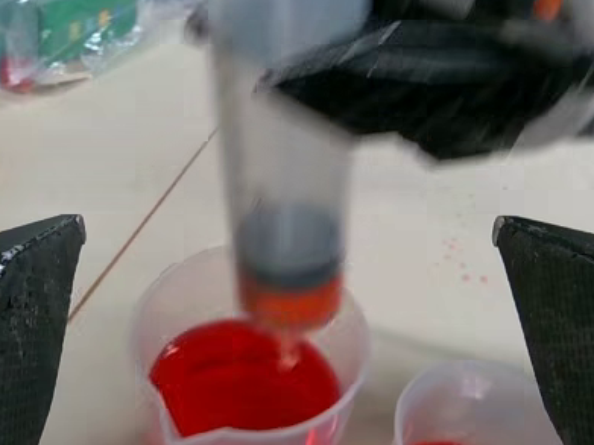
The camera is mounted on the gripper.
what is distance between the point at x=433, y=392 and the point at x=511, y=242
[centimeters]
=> ~18.1 cm
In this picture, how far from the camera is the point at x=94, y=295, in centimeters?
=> ~36.0 cm
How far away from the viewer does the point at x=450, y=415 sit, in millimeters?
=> ~271 mm
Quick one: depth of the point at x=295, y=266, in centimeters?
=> ~18.5 cm
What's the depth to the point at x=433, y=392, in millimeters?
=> ~264 mm
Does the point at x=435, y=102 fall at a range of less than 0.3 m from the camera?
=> yes
